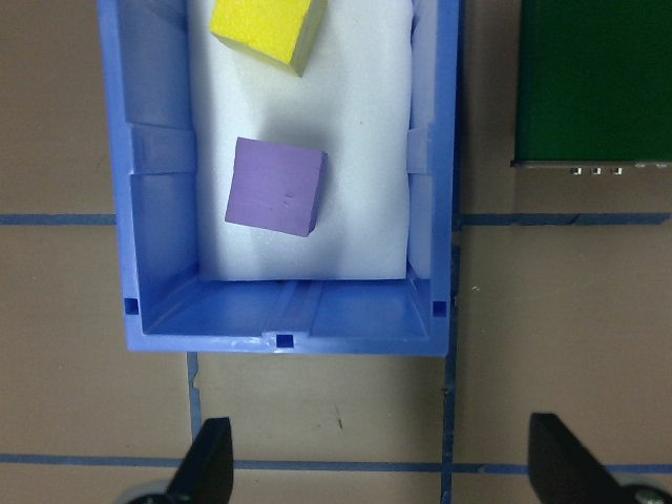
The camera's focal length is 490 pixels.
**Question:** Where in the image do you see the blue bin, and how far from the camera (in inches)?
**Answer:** (158,263), 13 inches

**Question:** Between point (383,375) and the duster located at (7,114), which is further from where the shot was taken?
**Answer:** not in view

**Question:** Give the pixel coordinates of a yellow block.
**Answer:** (265,33)

